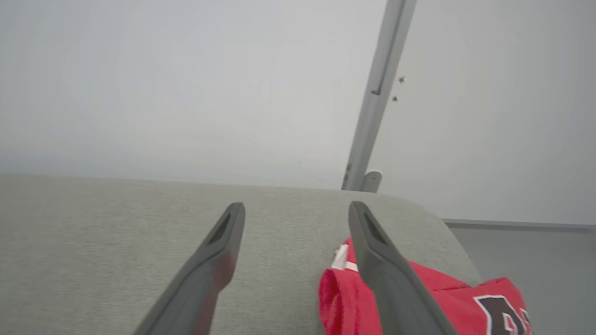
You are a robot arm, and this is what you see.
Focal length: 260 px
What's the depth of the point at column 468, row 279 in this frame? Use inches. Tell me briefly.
Roughly 12.3 inches from the viewpoint.
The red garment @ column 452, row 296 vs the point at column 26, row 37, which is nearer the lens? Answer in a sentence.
I'd say the red garment @ column 452, row 296.
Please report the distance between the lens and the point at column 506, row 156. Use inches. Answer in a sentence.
The camera is 25.9 inches from the point at column 506, row 156.
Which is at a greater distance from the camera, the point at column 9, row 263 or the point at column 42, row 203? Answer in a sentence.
I'd go with the point at column 42, row 203.
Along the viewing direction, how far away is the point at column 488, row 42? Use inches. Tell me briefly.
19.4 inches or so.
